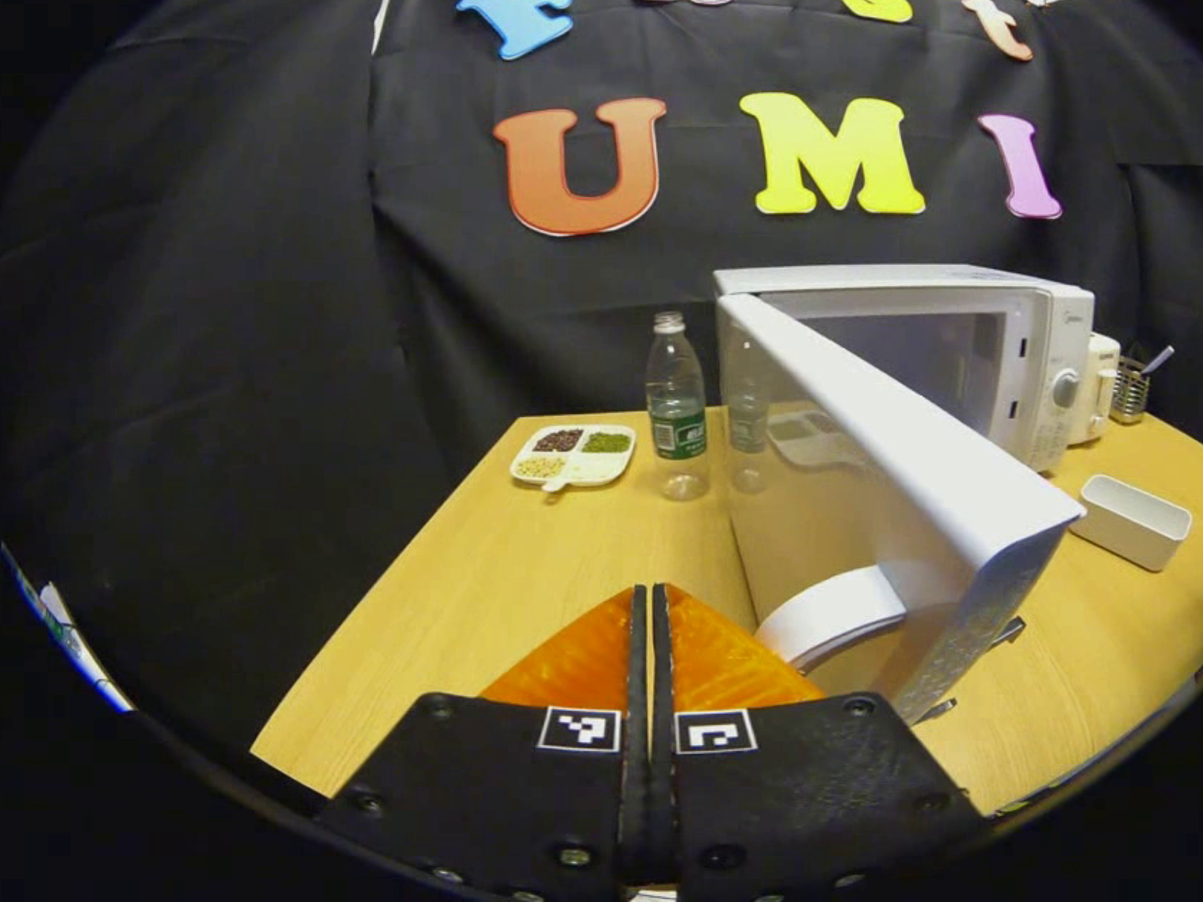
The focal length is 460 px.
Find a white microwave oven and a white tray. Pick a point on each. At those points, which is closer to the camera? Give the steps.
White microwave oven: pixel (973, 331), depth ≈ 43.2 cm
White tray: pixel (589, 468), depth ≈ 54.5 cm
Comparison: 43.2 < 54.5
Answer: white microwave oven
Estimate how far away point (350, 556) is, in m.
0.601
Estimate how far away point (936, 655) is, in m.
0.087
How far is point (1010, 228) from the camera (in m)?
0.725
